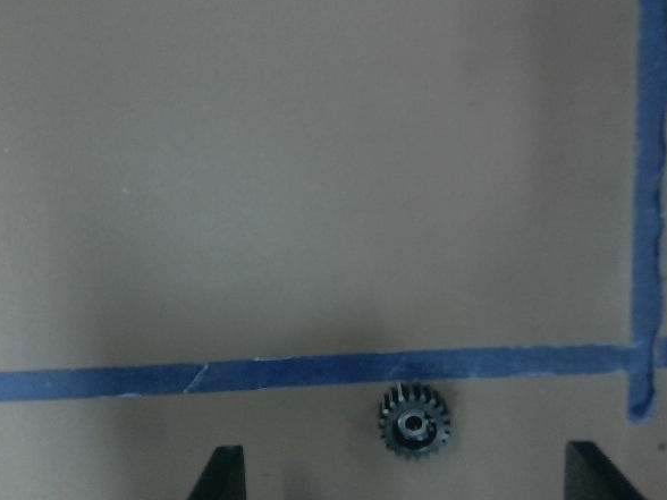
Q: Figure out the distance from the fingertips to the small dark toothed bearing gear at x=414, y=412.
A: 1.3 centimetres
